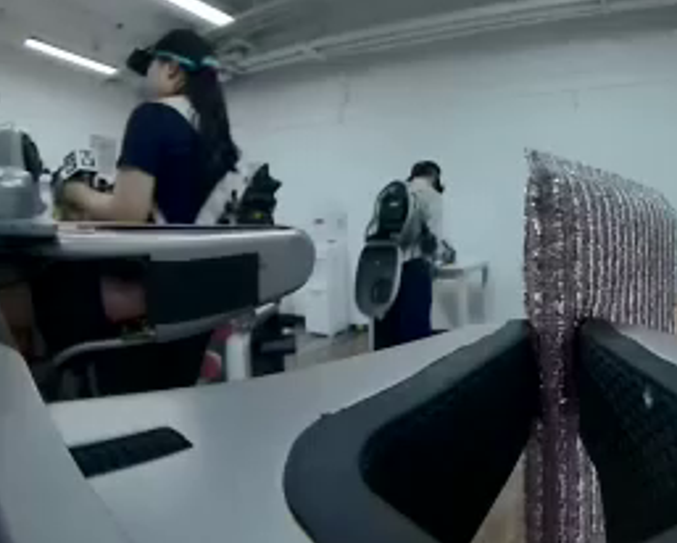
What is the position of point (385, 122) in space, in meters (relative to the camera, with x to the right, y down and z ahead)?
(0.387, -1.420, 3.839)

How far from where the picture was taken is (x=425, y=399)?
0.269 feet

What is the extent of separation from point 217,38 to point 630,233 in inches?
222.88

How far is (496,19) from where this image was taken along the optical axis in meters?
2.60

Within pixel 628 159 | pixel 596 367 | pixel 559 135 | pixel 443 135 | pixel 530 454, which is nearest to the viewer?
pixel 596 367

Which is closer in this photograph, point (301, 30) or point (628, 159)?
point (628, 159)

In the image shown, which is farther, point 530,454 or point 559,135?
point 559,135

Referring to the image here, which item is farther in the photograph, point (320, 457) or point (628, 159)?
point (628, 159)

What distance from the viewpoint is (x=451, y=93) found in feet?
10.98

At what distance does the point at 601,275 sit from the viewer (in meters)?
0.10

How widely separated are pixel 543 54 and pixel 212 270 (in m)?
3.55

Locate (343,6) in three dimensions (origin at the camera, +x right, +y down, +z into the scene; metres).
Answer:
(-0.178, -2.724, 3.878)

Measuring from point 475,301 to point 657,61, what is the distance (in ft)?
8.29

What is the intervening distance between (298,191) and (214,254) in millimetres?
4566

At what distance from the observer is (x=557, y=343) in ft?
0.34

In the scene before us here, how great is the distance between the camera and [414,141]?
363.1cm

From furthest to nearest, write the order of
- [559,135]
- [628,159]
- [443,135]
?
[443,135]
[559,135]
[628,159]

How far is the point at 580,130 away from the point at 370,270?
6.354ft

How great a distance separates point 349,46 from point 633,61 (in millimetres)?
2673

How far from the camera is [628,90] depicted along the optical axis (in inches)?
89.56

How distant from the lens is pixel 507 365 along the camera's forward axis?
0.10 metres

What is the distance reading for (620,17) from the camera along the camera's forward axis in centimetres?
221.7

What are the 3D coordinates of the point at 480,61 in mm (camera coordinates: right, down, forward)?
(1145, -1853, 3128)
